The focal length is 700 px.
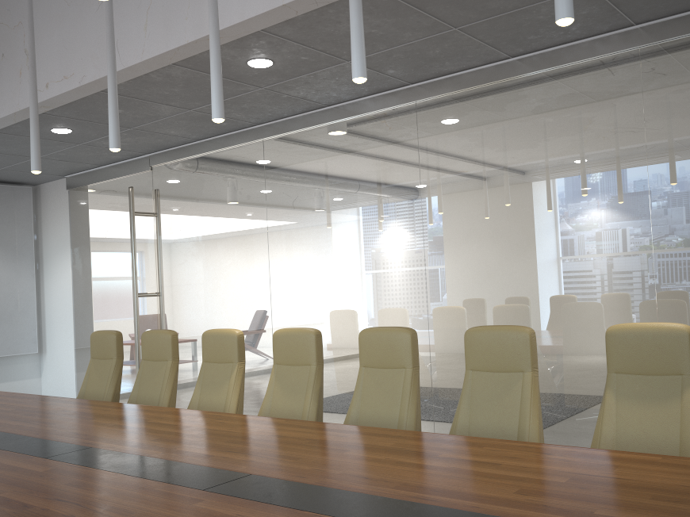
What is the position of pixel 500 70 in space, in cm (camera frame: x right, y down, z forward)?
(131, -158, 588)

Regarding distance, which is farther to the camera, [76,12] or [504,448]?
[76,12]

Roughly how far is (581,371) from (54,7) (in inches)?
214

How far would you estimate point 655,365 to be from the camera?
3489 millimetres

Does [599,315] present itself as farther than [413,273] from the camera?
No

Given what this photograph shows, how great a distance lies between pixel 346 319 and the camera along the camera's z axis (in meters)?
6.97

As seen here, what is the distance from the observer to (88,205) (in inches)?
390

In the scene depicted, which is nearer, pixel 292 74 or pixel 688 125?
pixel 688 125

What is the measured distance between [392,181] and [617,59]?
2241mm

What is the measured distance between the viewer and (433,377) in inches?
249

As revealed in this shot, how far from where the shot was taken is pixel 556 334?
5591 mm

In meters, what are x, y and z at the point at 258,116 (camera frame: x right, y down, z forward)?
(-0.90, -1.47, 7.36)

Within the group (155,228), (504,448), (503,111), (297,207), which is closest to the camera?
(504,448)

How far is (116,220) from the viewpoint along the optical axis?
9466mm

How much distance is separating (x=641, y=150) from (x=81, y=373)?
802cm

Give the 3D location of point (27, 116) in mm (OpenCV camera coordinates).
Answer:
(-3065, -1367, 6908)

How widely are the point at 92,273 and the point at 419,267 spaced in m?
5.40

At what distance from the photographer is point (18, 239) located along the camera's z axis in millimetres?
10451

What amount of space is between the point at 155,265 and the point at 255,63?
410cm

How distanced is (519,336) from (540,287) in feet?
6.24

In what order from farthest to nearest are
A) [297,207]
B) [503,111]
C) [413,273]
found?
[297,207], [413,273], [503,111]

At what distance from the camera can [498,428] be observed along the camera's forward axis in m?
3.87

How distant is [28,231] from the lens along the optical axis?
1058 centimetres
